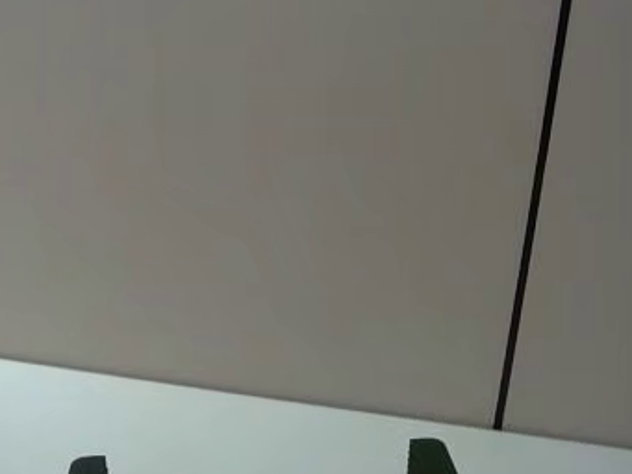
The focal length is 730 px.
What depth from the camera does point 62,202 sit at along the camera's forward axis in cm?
40.7

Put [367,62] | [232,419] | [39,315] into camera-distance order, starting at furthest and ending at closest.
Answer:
[39,315], [232,419], [367,62]

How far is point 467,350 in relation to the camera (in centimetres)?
40.0

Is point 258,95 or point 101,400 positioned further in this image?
point 101,400

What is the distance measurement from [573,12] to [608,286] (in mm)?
133

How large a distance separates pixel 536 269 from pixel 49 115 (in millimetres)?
267

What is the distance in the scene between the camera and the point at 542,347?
39.1 cm

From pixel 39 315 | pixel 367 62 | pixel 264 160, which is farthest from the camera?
pixel 39 315

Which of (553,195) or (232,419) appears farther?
(232,419)

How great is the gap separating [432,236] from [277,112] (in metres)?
0.10

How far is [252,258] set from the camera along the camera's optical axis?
1.311ft

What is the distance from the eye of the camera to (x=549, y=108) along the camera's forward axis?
34.0cm

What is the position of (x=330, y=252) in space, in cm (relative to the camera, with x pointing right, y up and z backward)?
(0.7, -0.8, -39.0)

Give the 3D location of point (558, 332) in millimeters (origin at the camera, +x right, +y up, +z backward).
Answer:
(123, -49, -385)

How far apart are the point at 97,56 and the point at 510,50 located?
20.0 centimetres

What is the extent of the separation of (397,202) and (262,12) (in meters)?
0.11

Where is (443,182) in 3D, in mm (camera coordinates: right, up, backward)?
(61, 26, -363)

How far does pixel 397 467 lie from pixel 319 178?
0.15 meters

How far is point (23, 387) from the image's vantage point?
0.42 meters

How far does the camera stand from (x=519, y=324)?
388 millimetres

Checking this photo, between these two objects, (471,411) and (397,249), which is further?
(471,411)

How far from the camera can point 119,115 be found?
37.9 centimetres

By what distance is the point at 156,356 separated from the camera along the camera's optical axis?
0.44 meters
